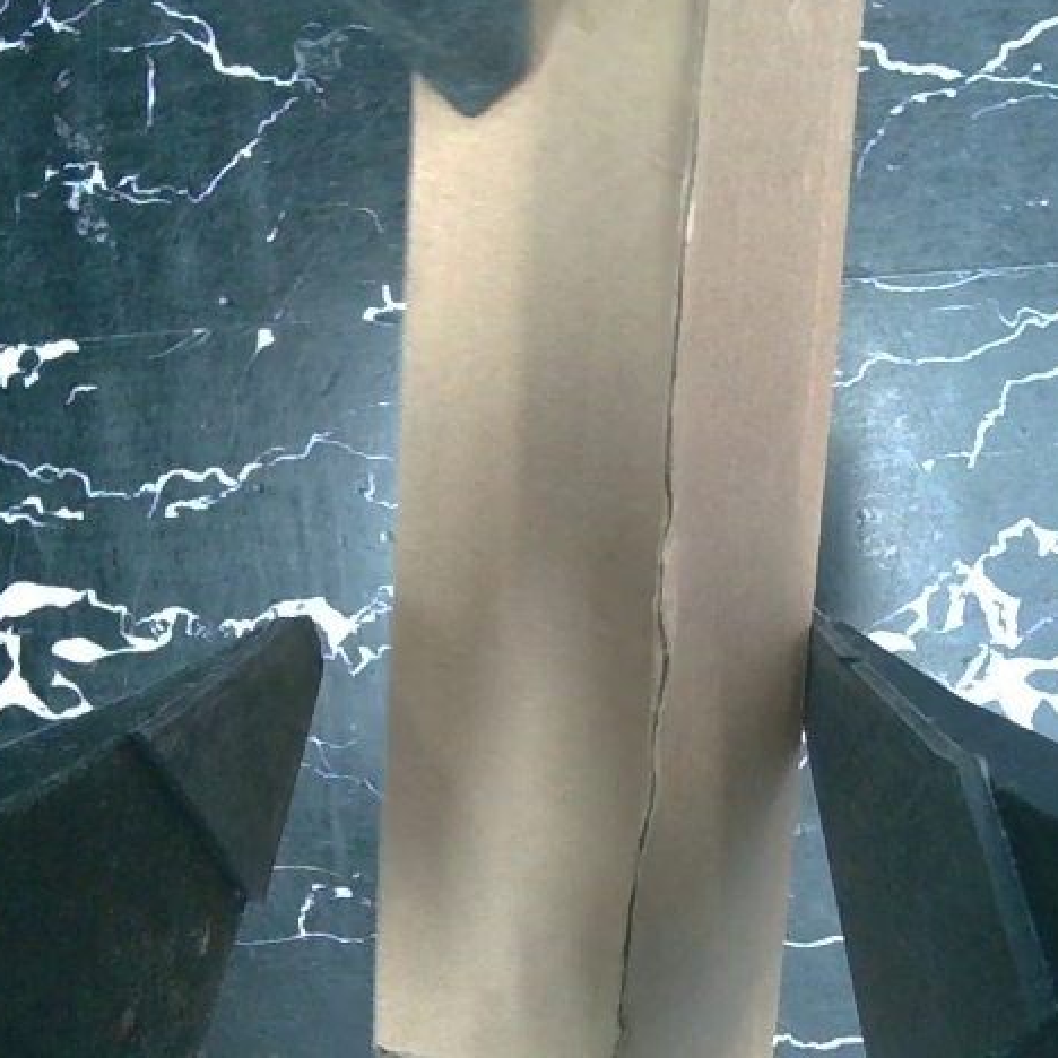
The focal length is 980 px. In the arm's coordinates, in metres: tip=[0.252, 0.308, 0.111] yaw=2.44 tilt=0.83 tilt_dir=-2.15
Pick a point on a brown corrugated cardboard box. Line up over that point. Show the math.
Brown corrugated cardboard box: at (631, 204)
Spot straight below the gripper: (551, 641)
Error right in the picture ≈ 0.014 m
Error up in the picture ≈ 0.059 m
Picture right, in the arm's axes = (cos(yaw), sin(yaw)) = (cos(2.44), sin(2.44)) = (-0.764, 0.645)
Picture up, in the arm's axes = (-sin(yaw), cos(yaw)) = (-0.645, -0.764)
Move = error right × picture right + error up × picture up = 0.014 × (-0.764, 0.645) + 0.059 × (-0.645, -0.764) = (-0.049, -0.036) m
Goal = tip + move = (0.252, 0.308) + (-0.049, -0.036) = (0.203, 0.272) m
Length of the move = √((-0.049)² + (-0.036)²) = 0.061 m
Lined up before moving (within 0.02 m)? 0.061 ≥ 0.02, so no
